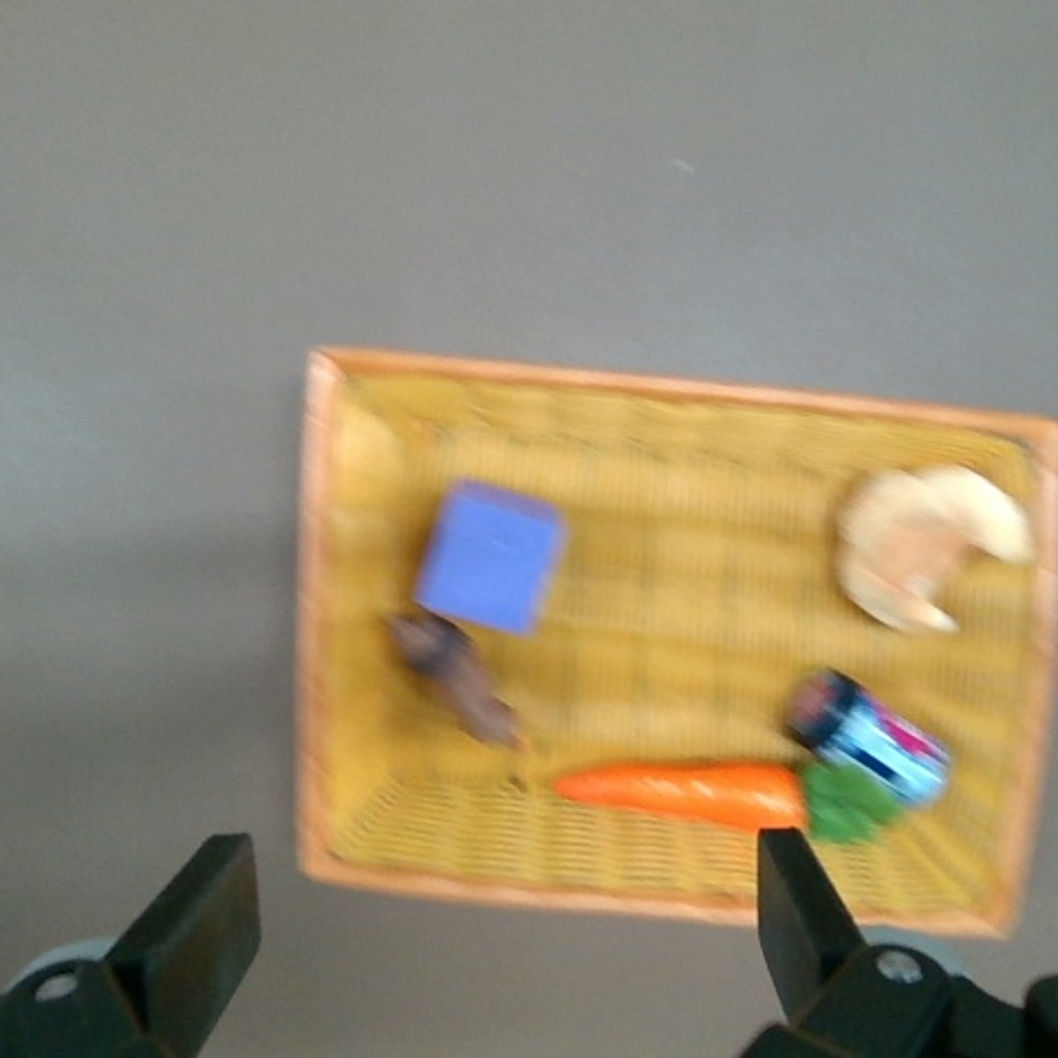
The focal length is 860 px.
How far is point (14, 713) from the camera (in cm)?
51.3
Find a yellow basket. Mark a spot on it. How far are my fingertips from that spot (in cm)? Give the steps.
Where the fingertips would meet: pixel (511, 843), depth: about 16.4 cm
Yellow basket: pixel (697, 600), depth: about 50.5 cm
Ahead = object depth - fingertip depth = 50.5 - 16.4 = 34.1 cm
Right of the fingertips: about 8.8 cm
Down from the fingertips: about -1.9 cm
Straight-line distance = sqrt(ahead^2 + right^2 + down^2) = sqrt(34.1^2 + 8.8^2 + (-1.9)^2) = 35.3 cm
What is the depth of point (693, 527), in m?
0.500
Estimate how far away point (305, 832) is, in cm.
45.6
